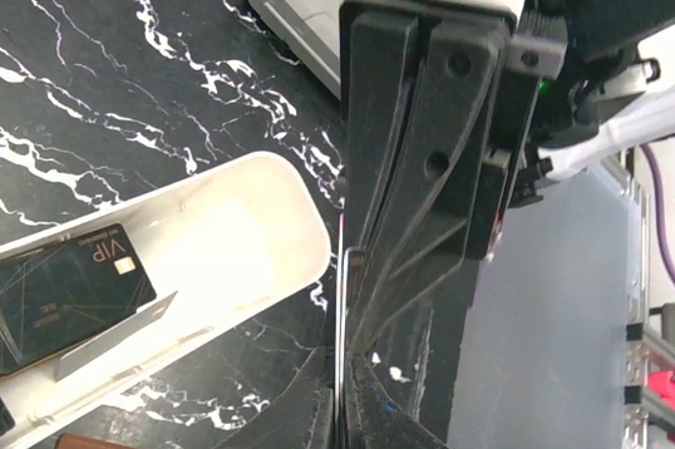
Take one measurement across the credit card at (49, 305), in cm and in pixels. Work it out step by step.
Actual size ≈ 5.7 cm
Edge pixels: (26, 255), (68, 347)
Size in the image = √((68 − 26)² + (347 − 255)²) = 101 px
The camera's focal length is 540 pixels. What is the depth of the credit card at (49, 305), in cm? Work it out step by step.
Distance from the camera = focal length × actual size / size in the image = 540 × 5.7 / 101 = 30.5 cm
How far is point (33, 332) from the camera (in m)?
0.30
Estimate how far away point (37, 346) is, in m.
0.30
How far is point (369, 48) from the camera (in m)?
0.18
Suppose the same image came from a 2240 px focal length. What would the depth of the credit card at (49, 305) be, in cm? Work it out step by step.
Distance from the camera = focal length × actual size / size in the image = 2240 × 5.7 / 101 = 126.4 cm
